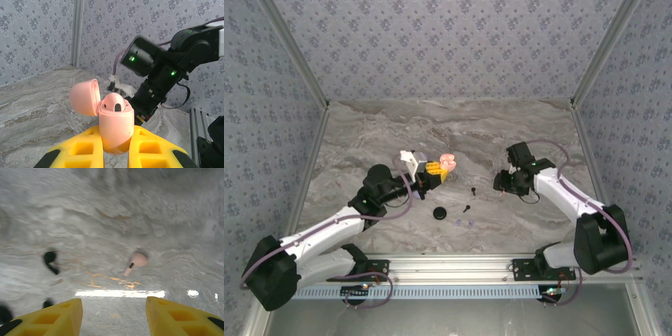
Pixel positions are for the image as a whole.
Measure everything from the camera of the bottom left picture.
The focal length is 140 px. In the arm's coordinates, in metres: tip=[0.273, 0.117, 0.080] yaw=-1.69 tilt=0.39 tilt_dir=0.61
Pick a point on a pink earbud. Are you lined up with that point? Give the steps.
Pink earbud: pixel (137, 261)
Spot straight below the gripper: (129, 273)
Error right in the image ≈ 0.009 m
Error up in the image ≈ 0.015 m
Image right, in the arm's axes = (cos(yaw), sin(yaw)) = (cos(-1.69), sin(-1.69)) = (-0.119, -0.993)
Image up, in the arm's axes = (-sin(yaw), cos(yaw)) = (0.993, -0.119)
Move = error right · image right + error up · image up = 0.009 · (-0.119, -0.993) + 0.015 · (0.993, -0.119) = (0.014, -0.011) m
Target = tip + move = (0.273, 0.117) + (0.014, -0.011) = (0.287, 0.106) m
Distance to move = √(0.014² + (-0.011)²) = 0.018 m
Lined up (within 0.02 m)? 0.018 < 0.02, so yes
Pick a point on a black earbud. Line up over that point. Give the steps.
Black earbud: pixel (51, 260)
Spot straight below the gripper: (129, 273)
Error right in the image ≈ -0.103 m
Error up in the image ≈ 0.010 m
Image right, in the arm's axes = (cos(yaw), sin(yaw)) = (cos(-1.69), sin(-1.69)) = (-0.119, -0.993)
Image up, in the arm's axes = (-sin(yaw), cos(yaw)) = (0.993, -0.119)
Move = error right · image right + error up · image up = -0.103 · (-0.119, -0.993) + 0.010 · (0.993, -0.119) = (0.022, 0.101) m
Target = tip + move = (0.273, 0.117) + (0.022, 0.101) = (0.295, 0.218) m
Distance to move = √(0.022² + 0.101²) = 0.103 m
Lined up before the move (within 0.02 m)? 0.103 ≥ 0.02, so no
